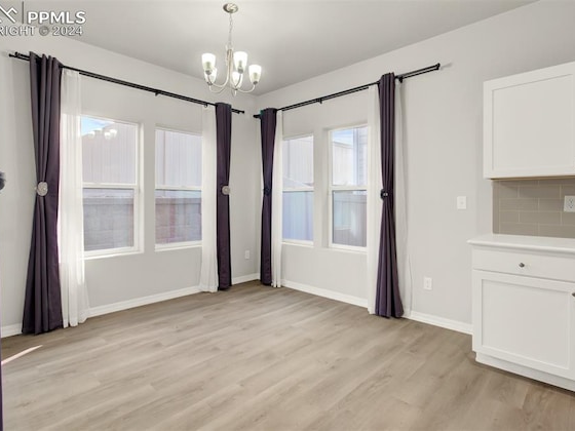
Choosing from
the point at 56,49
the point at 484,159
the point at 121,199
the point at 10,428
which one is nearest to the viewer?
the point at 10,428

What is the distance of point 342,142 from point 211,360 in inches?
117

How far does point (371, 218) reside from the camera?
12.3ft

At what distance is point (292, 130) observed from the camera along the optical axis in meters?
4.76

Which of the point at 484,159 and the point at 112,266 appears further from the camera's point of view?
the point at 112,266

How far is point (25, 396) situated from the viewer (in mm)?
2105

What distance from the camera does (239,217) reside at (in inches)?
198

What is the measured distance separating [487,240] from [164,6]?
317 centimetres

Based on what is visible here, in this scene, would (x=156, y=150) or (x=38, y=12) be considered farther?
(x=156, y=150)

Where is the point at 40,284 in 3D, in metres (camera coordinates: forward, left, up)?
(3.10, 2.27, -0.64)

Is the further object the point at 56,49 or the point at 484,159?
the point at 56,49

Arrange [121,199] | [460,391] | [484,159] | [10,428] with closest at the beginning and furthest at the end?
[10,428]
[460,391]
[484,159]
[121,199]

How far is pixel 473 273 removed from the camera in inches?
100

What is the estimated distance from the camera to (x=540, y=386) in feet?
7.41

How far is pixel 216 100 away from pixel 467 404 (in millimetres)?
4310

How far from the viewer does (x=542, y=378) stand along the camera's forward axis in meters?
2.30

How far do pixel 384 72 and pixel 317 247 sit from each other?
2.24 metres

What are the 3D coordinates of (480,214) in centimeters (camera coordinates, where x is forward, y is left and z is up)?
(308, -174, 0)

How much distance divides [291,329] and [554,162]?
2510mm

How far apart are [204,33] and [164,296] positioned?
9.81 ft

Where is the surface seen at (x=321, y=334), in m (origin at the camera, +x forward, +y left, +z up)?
(3.15, -0.32, -1.10)

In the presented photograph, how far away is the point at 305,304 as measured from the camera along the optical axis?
4.04 metres

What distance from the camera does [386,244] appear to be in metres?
3.57
